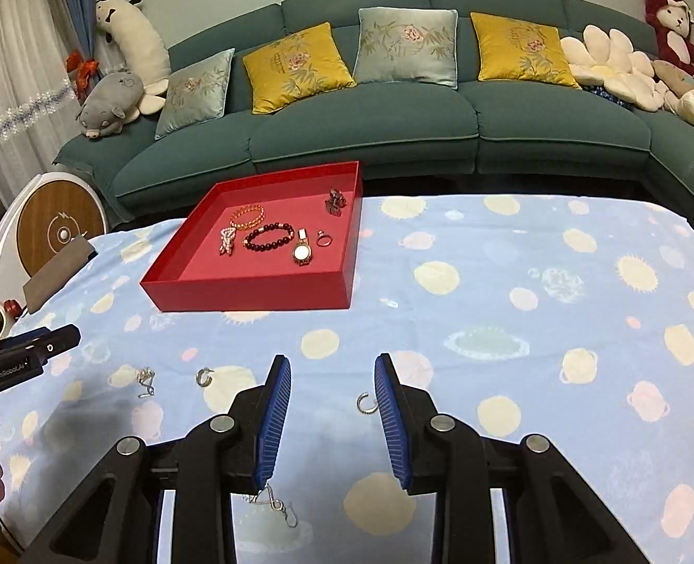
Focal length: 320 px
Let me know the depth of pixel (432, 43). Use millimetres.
933 mm.

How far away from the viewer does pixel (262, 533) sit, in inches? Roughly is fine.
6 in.

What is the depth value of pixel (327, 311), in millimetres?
305 mm.

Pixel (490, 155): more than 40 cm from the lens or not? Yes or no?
Yes.

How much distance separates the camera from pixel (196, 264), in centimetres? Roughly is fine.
40 cm.

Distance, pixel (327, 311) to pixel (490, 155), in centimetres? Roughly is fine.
79 cm.

